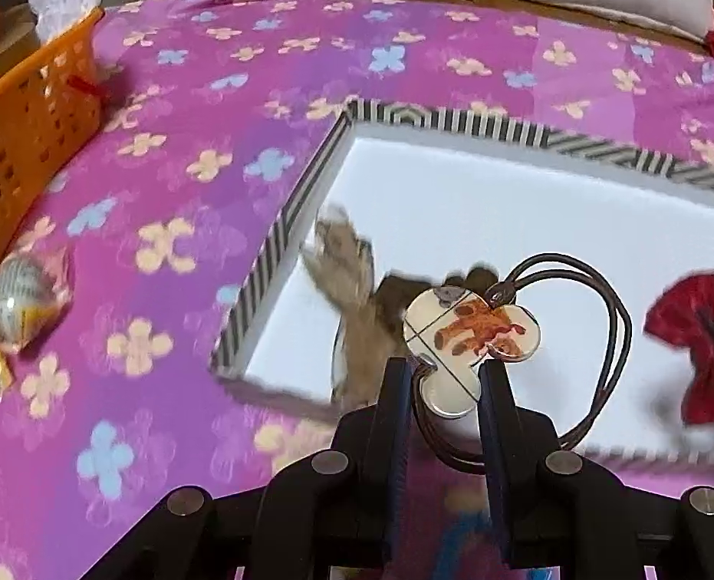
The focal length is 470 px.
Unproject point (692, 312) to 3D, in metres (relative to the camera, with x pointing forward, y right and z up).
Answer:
(0.221, 0.190, -0.016)

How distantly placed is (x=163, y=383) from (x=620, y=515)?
23.8 cm

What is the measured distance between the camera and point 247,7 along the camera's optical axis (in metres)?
0.589

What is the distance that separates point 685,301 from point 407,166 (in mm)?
211

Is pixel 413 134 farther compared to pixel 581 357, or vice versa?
pixel 413 134

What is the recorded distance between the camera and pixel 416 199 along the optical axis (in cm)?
31.2

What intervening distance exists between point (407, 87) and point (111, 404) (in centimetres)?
36.0

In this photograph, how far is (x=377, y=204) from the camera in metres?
0.311

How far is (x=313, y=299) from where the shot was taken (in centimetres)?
26.8

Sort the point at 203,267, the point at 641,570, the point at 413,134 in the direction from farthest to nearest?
the point at 413,134, the point at 203,267, the point at 641,570

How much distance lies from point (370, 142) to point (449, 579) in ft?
0.979

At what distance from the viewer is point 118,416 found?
23.3cm

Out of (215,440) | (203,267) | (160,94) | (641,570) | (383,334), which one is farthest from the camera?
(160,94)

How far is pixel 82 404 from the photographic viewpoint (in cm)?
23.7

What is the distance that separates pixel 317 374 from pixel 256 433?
0.044 meters

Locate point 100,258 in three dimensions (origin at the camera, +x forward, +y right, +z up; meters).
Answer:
(0.299, -0.182, 0.019)

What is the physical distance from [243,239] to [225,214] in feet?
0.096

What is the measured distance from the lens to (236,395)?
22.7 centimetres

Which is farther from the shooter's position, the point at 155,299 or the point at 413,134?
the point at 413,134

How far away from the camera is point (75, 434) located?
0.743ft

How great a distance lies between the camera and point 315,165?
0.963 ft

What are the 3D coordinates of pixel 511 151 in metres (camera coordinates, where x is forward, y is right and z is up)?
(0.323, 0.111, 0.102)
